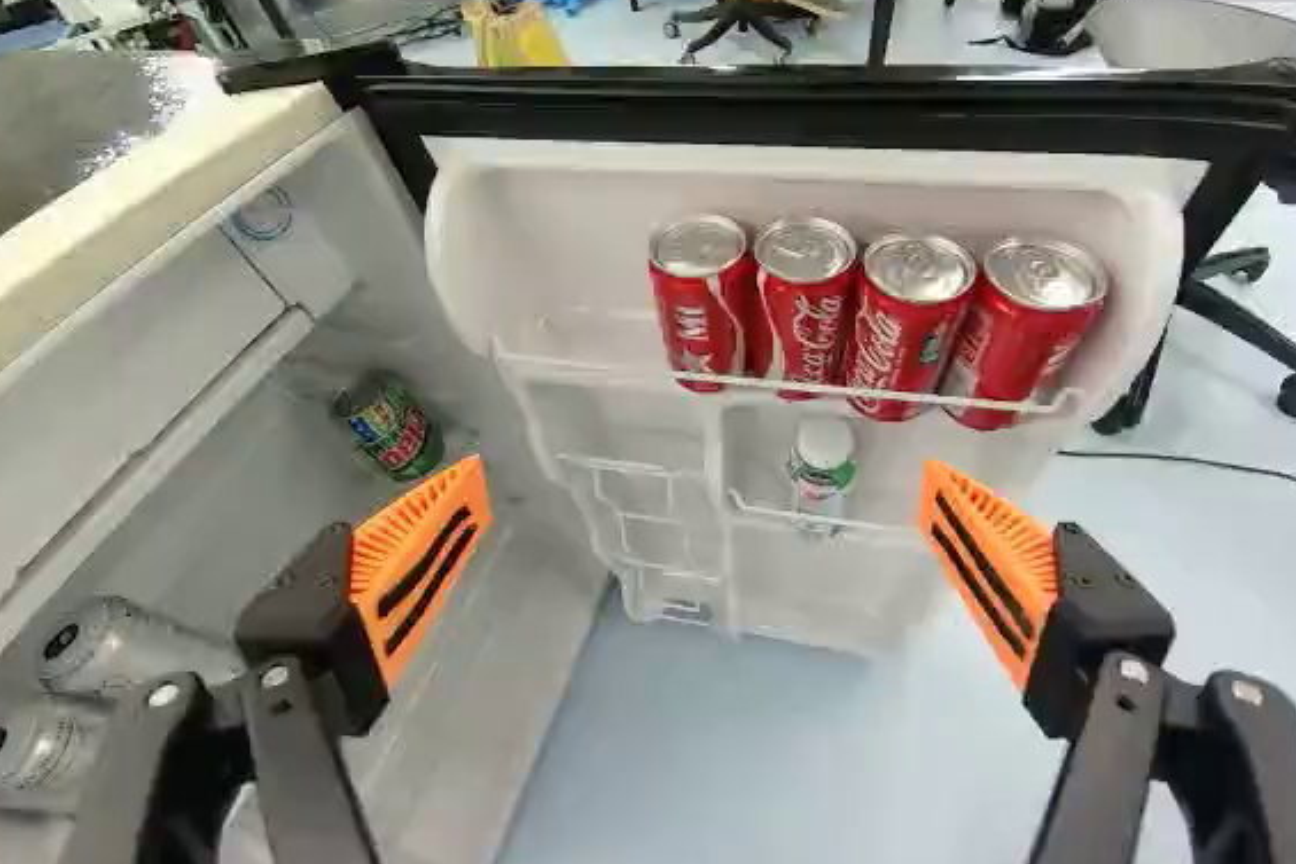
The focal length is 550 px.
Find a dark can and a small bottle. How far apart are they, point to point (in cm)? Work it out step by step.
Dark can: at (1040, 296), depth ≈ 25.3 cm
Small bottle: at (822, 459), depth ≈ 40.2 cm
Gap across the image ≈ 12.5 cm
Depth gap = 40.2 - 25.3 = 14.9 cm
Distance = √(gap across the image² + depth gap²) = √(12.5² + 14.9²) = 19.4 cm
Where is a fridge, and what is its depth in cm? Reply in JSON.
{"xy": [173, 296], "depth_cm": 32.1}
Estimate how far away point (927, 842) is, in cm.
64.7
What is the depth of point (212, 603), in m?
0.482
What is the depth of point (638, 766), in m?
0.722
